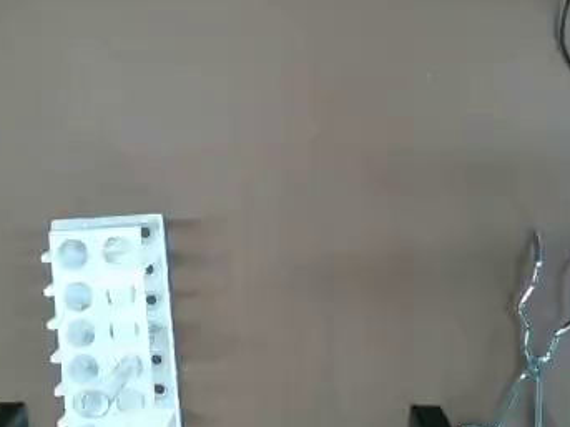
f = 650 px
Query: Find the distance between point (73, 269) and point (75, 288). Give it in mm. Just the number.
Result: 16
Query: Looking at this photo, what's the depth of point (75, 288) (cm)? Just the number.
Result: 48.8
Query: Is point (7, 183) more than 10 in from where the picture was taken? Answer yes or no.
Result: Yes
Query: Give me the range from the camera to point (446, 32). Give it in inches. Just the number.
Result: 21.9
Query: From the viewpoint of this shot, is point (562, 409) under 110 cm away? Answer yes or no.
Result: Yes
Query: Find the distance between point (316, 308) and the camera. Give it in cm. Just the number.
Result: 58.3
